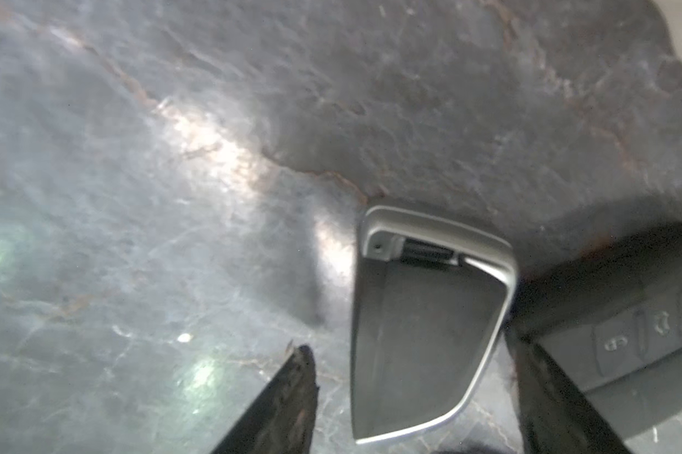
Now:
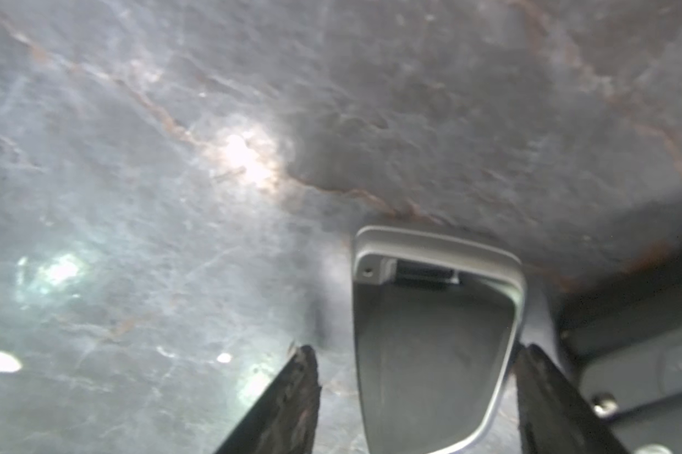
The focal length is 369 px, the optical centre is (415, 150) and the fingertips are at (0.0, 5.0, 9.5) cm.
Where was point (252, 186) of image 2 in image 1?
[224, 163]
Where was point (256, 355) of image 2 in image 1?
[218, 335]
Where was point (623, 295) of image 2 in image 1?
[569, 281]
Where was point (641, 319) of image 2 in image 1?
[583, 302]
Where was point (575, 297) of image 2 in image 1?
[527, 282]
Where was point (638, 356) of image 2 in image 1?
[574, 335]
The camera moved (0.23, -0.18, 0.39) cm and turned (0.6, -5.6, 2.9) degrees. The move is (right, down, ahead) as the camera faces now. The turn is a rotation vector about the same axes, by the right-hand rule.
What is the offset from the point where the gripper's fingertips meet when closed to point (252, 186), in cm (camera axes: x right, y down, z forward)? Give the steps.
Match in image 1: (224, 163)
Lens distortion: small, but non-square pixels can throw off triangulation
Estimated depth ~ 8.2 cm
Right of the camera = (x - centre x) * depth / focal length = (252 - 415) * 8.2 / 369 = -3.6 cm
Down from the camera = (y - centre y) * depth / focal length = (186 - 150) * 8.2 / 369 = 0.8 cm
From the fingertips = (right, down, depth) - fingertips = (-3.6, 0.8, 8.2) - (0.0, 5.0, 9.5) = (-3.6, -4.2, -1.3) cm
Between the fingers? no
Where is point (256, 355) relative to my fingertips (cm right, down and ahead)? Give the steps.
Match in image 1: (218, 335)
Lens distortion: small
Corrected for the turn = (218, 335) rotated by (-0.6, 5.6, -2.9) degrees = (270, 340)
Shift in y = 340 - 355 = -15 px
Pixels from centre = 340 - 150 = 190 px
Depth = (focal length * move down - pixels from centre * move ahead) / shift = (369 * (-0.18) - 190 * 0.39) / (-15) = (-66.42 - 74.1) / (-15) = -140.52 / (-15) = 9.4 cm
Right of the camera ~ -4.0 cm
Down from the camera ~ 4.9 cm
From the fingertips = (right, down, depth) - fingertips = (-4.0, 4.9, 9.4) - (0.0, 5.0, 9.5) = (-4.0, -0.1, -0.1) cm
Between the fingers? maybe
